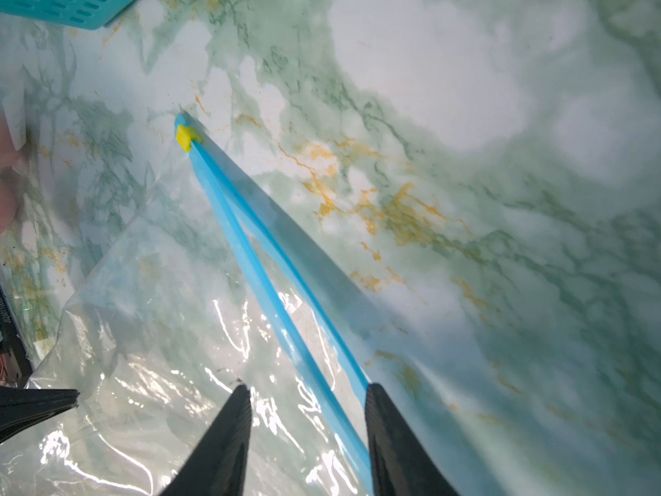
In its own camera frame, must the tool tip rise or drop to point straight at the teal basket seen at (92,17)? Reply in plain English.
I'd say up.
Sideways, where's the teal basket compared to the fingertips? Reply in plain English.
That's 13.8 centimetres to the left.
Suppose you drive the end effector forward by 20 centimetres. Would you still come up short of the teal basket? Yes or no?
no
